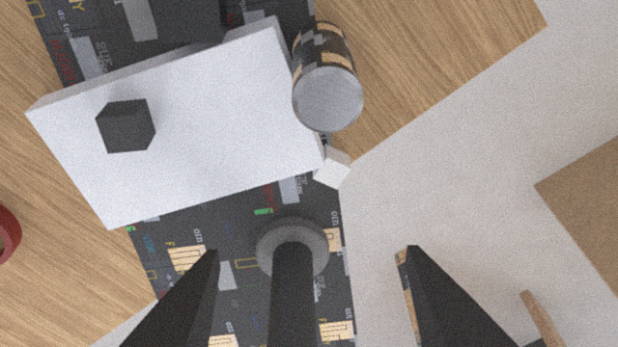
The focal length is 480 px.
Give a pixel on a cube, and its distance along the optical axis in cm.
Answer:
(126, 125), 41.5 cm

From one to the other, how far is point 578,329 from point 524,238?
0.627m

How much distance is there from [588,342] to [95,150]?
232.6 cm

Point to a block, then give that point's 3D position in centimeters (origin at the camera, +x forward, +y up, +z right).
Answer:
(333, 168), at (49.9, 0.6, 2.6)

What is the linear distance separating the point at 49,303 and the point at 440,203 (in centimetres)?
133.4

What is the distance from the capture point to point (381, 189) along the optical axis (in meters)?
1.653

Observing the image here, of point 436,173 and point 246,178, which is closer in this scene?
point 246,178

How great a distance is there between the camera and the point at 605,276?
50.15 inches

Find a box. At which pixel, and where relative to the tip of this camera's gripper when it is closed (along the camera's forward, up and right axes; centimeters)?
(196, 123), offset (29.7, 7.5, -10.8)

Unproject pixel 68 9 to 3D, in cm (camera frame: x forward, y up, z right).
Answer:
(43.6, 15.0, -22.0)

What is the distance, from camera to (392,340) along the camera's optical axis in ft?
6.818

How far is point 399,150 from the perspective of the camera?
1.573 metres

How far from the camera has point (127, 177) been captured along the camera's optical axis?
48.5 cm

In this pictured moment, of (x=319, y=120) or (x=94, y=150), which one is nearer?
(x=319, y=120)

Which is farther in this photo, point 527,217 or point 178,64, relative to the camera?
point 527,217

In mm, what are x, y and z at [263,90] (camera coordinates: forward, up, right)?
(438, 77, -42)

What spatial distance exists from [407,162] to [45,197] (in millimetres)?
1227

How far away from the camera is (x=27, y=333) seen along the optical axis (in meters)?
0.667

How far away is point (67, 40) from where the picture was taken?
45.1 cm

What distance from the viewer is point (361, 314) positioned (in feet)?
6.516

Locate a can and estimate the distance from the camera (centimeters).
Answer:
(324, 79), 33.7 centimeters
